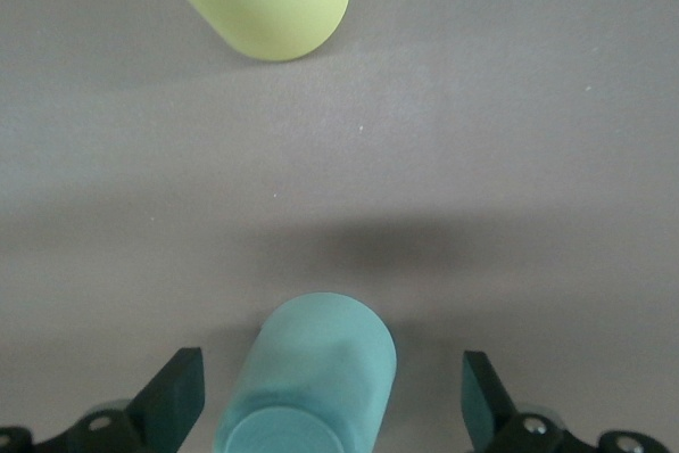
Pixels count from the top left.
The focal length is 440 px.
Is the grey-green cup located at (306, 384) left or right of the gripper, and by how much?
For the fingers to line up with the grey-green cup located at (306, 384), the hand should shift 1.0 cm left.

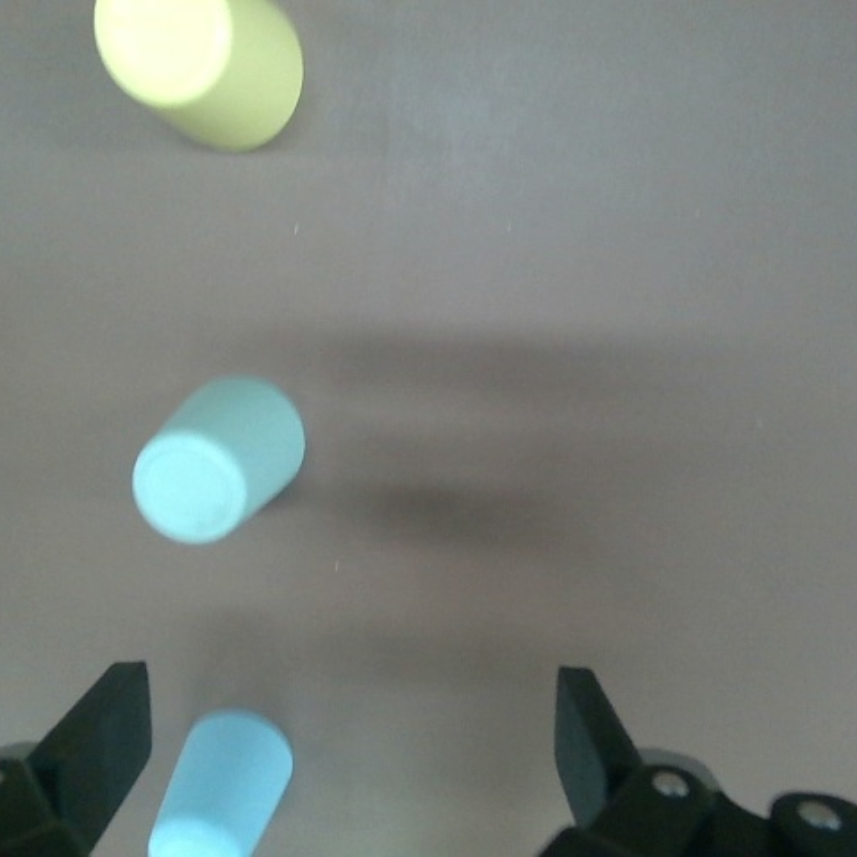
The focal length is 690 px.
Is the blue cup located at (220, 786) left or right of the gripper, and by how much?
For the fingers to line up with the blue cup located at (220, 786), the hand should shift 9.8 cm left.

